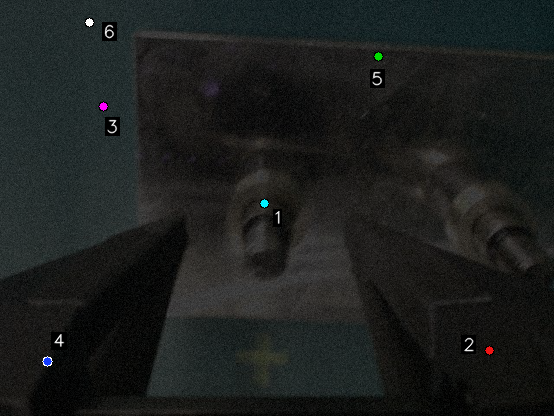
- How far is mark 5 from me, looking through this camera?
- 17.4cm
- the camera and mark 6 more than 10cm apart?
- yep
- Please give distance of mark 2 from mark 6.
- 17.0cm
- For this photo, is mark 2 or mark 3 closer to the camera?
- mark 2
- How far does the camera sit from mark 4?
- 7.9cm
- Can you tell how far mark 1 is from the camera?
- 16.3cm
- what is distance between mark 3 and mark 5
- 9.9cm
